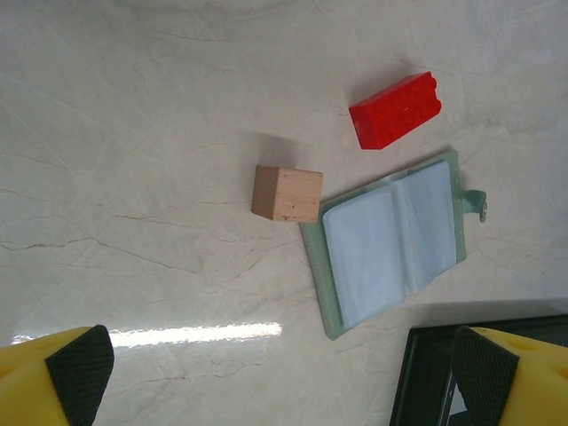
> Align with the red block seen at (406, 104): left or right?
right
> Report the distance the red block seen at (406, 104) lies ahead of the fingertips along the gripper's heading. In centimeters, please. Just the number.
17.8
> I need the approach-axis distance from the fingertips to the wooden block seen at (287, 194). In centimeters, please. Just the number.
11.0
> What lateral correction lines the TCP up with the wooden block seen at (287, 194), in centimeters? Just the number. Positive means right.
+0.4
